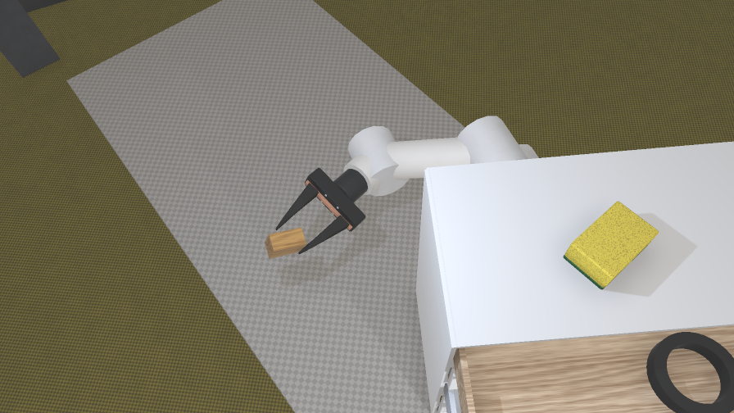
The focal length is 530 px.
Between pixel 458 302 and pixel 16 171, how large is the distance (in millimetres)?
2421

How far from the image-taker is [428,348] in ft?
3.25

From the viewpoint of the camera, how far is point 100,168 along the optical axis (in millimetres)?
2364

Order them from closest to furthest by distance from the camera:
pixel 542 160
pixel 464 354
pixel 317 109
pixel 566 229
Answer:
pixel 464 354 < pixel 566 229 < pixel 542 160 < pixel 317 109

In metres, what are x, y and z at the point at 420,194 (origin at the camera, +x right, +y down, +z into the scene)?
(0.133, -0.030, 1.313)

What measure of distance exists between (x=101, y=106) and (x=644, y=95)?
7.336ft

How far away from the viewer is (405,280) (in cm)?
119.6

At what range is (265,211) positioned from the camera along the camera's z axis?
51.58 inches

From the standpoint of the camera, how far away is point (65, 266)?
2117 millimetres

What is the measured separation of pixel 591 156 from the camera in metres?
0.78

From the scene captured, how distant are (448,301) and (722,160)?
0.46 meters

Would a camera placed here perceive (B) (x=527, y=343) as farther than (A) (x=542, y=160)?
No

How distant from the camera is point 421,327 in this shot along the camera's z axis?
1.11 metres

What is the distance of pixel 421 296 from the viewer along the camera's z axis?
1039mm

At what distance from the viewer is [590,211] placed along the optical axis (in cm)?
73.2

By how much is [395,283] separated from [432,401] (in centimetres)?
28.3

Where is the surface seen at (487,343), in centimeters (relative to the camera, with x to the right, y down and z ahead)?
(14.8, 16.8, 64.5)

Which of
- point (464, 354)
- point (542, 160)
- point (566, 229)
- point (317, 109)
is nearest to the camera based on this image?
point (464, 354)

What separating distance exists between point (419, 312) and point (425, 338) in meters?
0.12

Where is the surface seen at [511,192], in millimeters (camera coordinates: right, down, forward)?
(207, -21, 755)

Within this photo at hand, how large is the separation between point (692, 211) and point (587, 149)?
1656 millimetres

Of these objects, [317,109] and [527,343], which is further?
[317,109]

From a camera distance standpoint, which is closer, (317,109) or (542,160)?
(542,160)
